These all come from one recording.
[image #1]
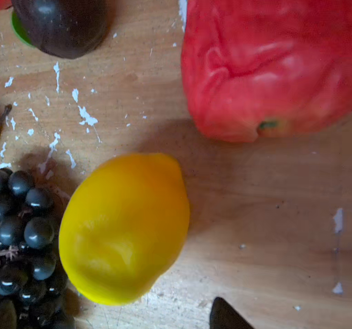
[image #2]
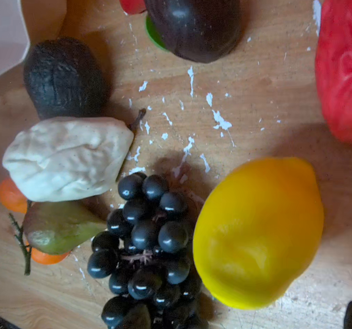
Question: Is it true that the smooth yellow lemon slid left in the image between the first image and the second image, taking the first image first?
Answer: No

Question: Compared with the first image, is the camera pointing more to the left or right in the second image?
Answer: Left

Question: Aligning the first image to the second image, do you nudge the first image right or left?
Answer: Right

